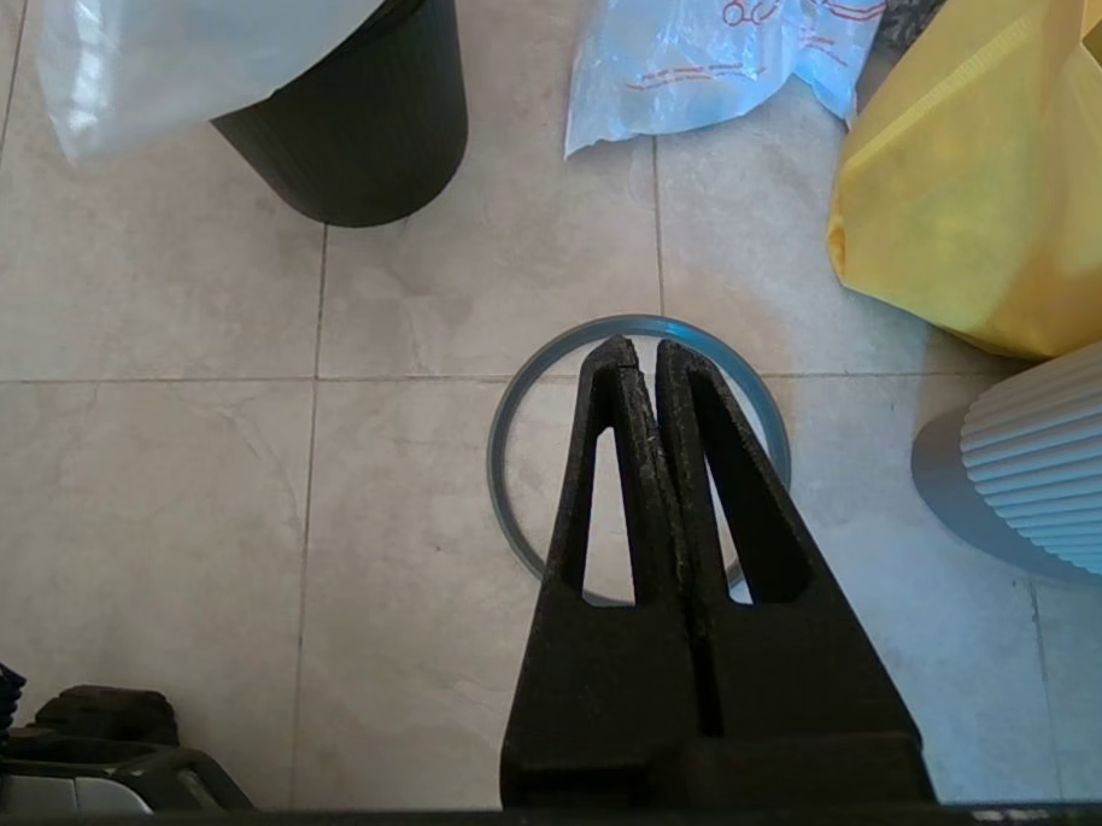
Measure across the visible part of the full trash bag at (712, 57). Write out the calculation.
Actual size ≈ 25.0 cm
Edges: (576, 57), (867, 57)
Size in the image = 867 − 576 = 291 px
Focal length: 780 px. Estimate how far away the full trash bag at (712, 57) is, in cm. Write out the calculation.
Depth = focal length × actual size / size in the image = 780 × 25.0 / 291 = 67.0 cm
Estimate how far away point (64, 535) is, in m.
0.640
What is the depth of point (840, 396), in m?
0.676
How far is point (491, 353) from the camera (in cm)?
68.0
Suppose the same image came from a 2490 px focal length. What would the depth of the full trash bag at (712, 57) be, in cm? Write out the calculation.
Depth = focal length × actual size / size in the image = 2490 × 25.0 / 291 = 213.9 cm
